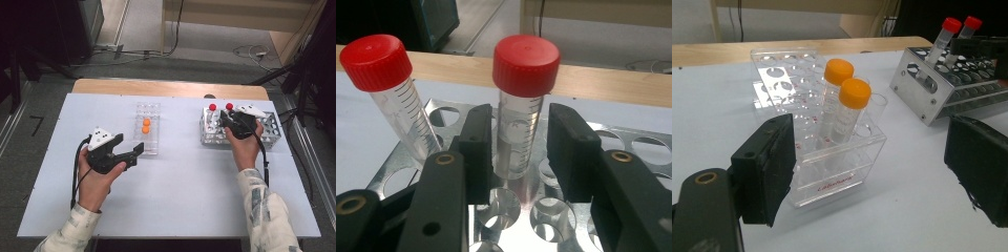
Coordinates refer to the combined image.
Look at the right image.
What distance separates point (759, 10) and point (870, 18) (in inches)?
43.55

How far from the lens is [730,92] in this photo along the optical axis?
0.299 metres

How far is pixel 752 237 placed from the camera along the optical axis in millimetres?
185

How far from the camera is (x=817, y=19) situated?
92.04 inches

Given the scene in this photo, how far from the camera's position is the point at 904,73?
1.161 ft

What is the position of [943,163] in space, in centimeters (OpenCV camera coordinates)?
(13.3, 4.8, 28.7)

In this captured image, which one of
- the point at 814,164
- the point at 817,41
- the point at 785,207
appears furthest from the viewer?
the point at 817,41

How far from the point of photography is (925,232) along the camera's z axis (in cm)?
21.7

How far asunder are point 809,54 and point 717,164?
153mm

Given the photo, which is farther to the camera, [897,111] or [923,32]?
[923,32]

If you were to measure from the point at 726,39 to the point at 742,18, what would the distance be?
1.498 feet

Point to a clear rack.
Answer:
[834,173]

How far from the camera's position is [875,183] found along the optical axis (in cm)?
24.6

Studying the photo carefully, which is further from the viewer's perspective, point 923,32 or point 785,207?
point 923,32

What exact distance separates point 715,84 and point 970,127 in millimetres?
313

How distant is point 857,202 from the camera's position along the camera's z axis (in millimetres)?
226

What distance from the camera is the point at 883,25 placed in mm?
1814

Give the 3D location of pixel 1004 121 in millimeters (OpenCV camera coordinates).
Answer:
(289, -8, 390)
